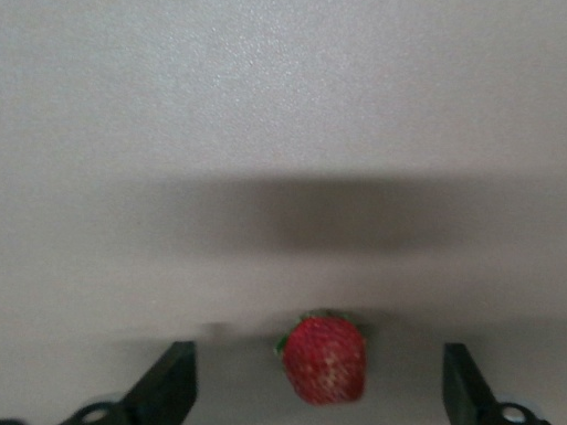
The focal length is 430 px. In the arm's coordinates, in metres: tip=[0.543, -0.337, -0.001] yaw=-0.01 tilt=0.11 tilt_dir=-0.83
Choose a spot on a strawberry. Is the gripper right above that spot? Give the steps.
Strawberry: pixel (323, 360)
Spot straight below the gripper: (320, 353)
Error right in the image ≈ 0.001 m
Error up in the image ≈ 0.003 m
Image right, in the arm's axes = (cos(yaw), sin(yaw)) = (cos(-0.01), sin(-0.01)) = (1.000, -0.010)
Image up, in the arm's axes = (-sin(yaw), cos(yaw)) = (0.010, 1.000)
Move = error right * image right + error up * image up = 0.001 * (1.000, -0.010) + 0.003 * (0.010, 1.000) = (0.001, 0.003) m
Target = tip + move = (0.543, -0.337) + (0.001, 0.003) = (0.544, -0.334) m
Length of the move = sqrt(0.001^2 + 0.003^2) = 0.003 m
Lined up (within 0.02 m)? 0.003 < 0.02, so yes
